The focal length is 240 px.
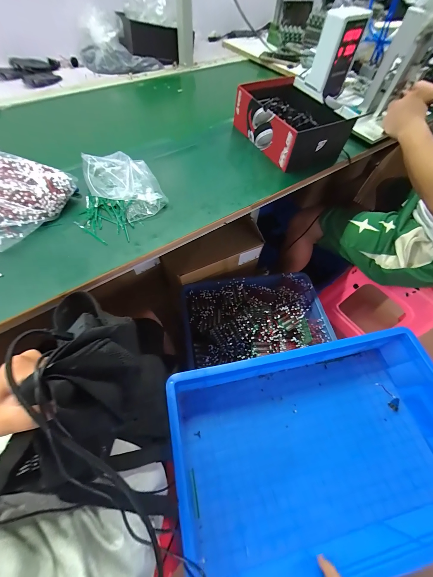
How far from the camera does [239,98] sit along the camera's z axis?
61.4 cm

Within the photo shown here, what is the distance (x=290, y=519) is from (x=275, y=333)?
1.404 feet

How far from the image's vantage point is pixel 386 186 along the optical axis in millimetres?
1080

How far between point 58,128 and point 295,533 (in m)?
1.410

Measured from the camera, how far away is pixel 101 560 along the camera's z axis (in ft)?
0.979

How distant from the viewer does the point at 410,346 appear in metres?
0.637

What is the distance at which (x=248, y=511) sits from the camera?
0.525 m

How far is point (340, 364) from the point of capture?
71.0 centimetres

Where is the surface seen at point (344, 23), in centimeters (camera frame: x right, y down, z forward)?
(32.1, -66.4, 59.6)

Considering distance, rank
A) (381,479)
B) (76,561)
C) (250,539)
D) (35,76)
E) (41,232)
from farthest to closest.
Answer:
(35,76)
(381,479)
(250,539)
(41,232)
(76,561)

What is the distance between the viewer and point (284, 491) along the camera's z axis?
1.802 ft

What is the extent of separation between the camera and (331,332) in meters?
0.801

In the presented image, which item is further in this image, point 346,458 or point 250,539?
point 346,458

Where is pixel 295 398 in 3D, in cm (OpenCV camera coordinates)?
(21.8, 30.5, 66.0)

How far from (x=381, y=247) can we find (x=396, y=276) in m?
0.095

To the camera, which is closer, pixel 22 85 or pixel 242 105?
pixel 242 105

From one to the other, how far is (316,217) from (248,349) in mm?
484

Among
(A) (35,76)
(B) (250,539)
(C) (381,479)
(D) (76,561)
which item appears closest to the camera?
(D) (76,561)

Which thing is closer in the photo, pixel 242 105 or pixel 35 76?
pixel 242 105

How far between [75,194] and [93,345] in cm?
37.2

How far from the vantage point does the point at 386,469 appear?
585 millimetres

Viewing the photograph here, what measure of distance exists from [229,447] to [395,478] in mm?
407

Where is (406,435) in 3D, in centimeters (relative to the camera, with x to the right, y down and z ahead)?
(49.8, 38.5, 62.5)
